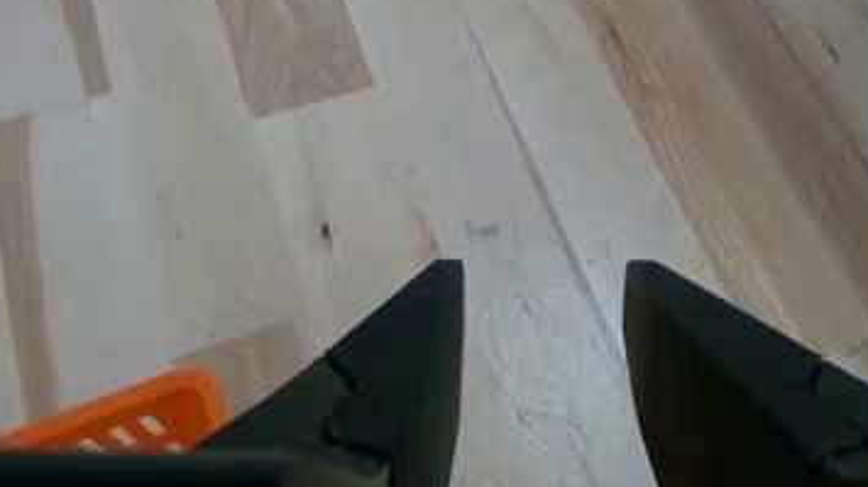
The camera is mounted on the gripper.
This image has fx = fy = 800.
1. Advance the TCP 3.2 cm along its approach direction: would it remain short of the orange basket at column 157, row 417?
Yes.
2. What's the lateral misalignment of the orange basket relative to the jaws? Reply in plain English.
Looks like 8.8 cm left.
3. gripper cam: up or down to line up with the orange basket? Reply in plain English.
Camera frame says down.
